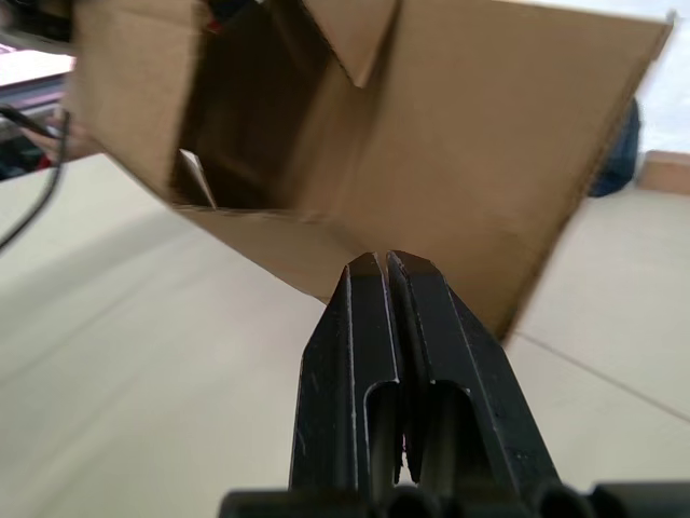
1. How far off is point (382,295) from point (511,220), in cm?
4.1
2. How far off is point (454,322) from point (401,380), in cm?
1.3
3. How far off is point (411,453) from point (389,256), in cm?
3.9
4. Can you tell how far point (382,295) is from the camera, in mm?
74
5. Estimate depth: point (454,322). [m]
0.068
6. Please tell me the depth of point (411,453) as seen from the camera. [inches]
2.6
